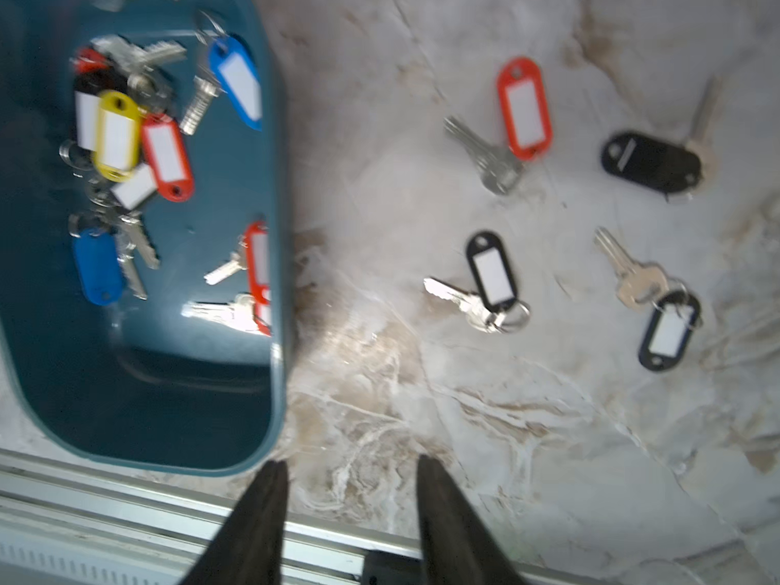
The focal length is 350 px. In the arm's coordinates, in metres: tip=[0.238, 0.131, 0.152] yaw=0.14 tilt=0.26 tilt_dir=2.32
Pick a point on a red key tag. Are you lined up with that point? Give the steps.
Red key tag: at (520, 79)
Spot straight below the gripper: (388, 308)
Offset right in the image ≈ 0.066 m
Offset up in the image ≈ 0.125 m
Image right, in the arm's axes = (cos(yaw), sin(yaw)) = (cos(0.14), sin(0.14)) = (0.990, 0.140)
Image up, in the arm's axes = (-sin(yaw), cos(yaw)) = (-0.140, 0.990)
Move = offset right · image right + offset up · image up = 0.066 · (0.990, 0.140) + 0.125 · (-0.140, 0.990) = (0.048, 0.133) m
Goal = tip + move = (0.238, 0.131) + (0.048, 0.133) = (0.286, 0.264) m
Length of the move = √(0.048² + 0.133²) = 0.141 m
Lined up (within 0.02 m)? 0.141 ≥ 0.02, so no
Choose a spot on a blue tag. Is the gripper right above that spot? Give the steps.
Blue tag: at (94, 250)
Spot straight below the gripper: (388, 308)
Offset right in the image ≈ -0.190 m
Offset up in the image ≈ 0.034 m
Image right, in the arm's axes = (cos(yaw), sin(yaw)) = (cos(0.14), sin(0.14)) = (0.990, 0.140)
Image up, in the arm's axes = (-sin(yaw), cos(yaw)) = (-0.140, 0.990)
Move = offset right · image right + offset up · image up = -0.190 · (0.990, 0.140) + 0.034 · (-0.140, 0.990) = (-0.193, 0.007) m
Goal = tip + move = (0.238, 0.131) + (-0.193, 0.007) = (0.045, 0.138) m
Length of the move = √((-0.193)² + 0.007²) = 0.193 m
Lined up (within 0.02 m)? 0.193 ≥ 0.02, so no
